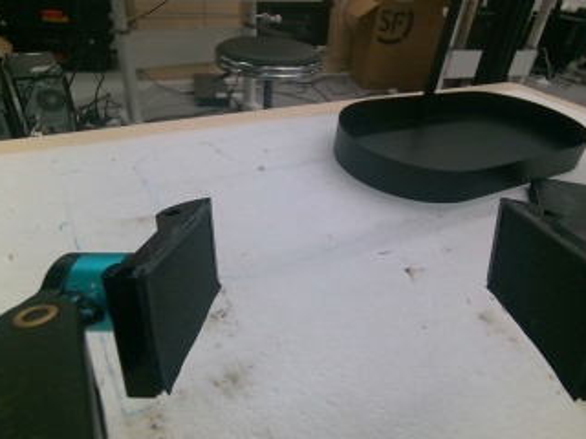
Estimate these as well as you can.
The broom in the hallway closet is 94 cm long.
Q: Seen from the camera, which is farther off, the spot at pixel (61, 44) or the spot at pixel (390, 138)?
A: spot at pixel (61, 44)
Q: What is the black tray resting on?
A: table
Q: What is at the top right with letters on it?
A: a cardboard box
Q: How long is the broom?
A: The broom is 94 cm long.
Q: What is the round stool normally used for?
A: sitting on
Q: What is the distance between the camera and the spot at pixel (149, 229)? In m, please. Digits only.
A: 0.264
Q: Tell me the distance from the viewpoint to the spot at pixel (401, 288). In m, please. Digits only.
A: 0.234
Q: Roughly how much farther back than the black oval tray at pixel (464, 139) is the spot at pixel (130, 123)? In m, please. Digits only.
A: 1.319
